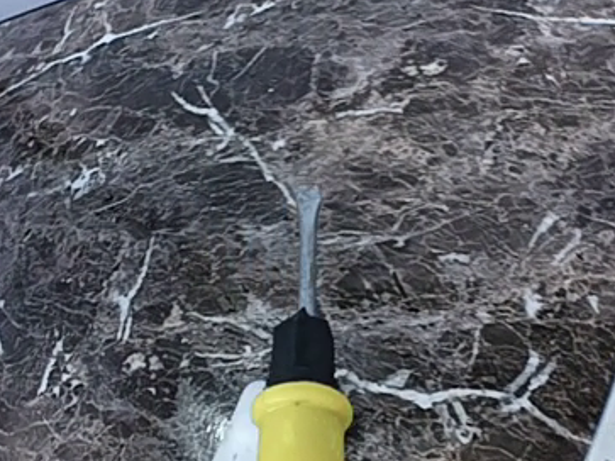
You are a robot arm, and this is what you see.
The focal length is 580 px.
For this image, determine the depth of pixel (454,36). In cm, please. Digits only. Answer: 35.8
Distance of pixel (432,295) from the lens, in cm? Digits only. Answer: 28.6
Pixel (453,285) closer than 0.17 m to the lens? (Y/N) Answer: N.
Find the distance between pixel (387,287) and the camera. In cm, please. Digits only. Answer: 29.7
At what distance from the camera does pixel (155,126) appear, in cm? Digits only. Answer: 41.3
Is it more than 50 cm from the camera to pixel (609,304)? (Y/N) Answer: N.
